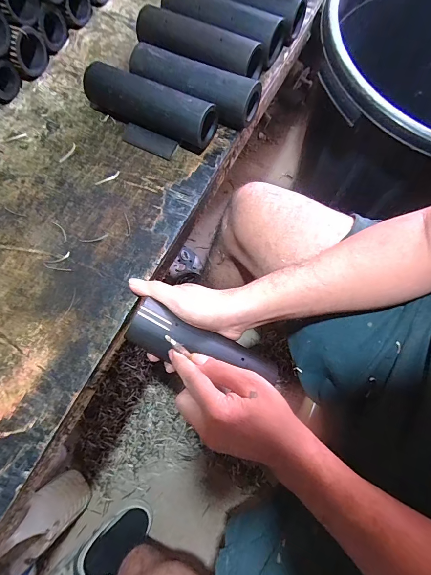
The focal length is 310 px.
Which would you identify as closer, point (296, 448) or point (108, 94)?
point (296, 448)

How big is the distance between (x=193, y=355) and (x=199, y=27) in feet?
1.421

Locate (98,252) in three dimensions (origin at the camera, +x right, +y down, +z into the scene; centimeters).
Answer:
(-14.4, -4.4, 38.4)

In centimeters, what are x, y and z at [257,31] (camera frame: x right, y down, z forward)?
(5.6, -33.9, 41.4)

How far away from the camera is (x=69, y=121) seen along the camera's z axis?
0.447 metres

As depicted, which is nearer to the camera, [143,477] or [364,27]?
[364,27]

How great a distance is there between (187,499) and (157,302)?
0.659m

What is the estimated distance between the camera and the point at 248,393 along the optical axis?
0.292 metres

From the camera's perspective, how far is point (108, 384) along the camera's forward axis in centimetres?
80.6

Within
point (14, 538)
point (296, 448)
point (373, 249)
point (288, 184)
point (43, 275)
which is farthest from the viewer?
point (288, 184)

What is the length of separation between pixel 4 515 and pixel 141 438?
50.8 centimetres

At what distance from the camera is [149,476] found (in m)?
0.780

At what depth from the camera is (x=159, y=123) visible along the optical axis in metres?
0.412

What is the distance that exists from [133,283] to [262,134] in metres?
0.878

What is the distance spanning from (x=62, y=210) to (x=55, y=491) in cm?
60.3

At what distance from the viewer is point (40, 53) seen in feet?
1.522

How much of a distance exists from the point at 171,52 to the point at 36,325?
0.393 m

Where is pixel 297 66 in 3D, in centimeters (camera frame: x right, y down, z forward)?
(23.8, -64.3, 90.6)

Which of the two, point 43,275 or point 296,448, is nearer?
point 296,448

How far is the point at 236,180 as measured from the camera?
100.5cm

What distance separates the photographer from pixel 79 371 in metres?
0.342

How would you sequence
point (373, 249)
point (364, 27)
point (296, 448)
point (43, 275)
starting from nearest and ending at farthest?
point (296, 448), point (373, 249), point (43, 275), point (364, 27)

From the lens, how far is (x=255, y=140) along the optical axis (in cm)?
103.6
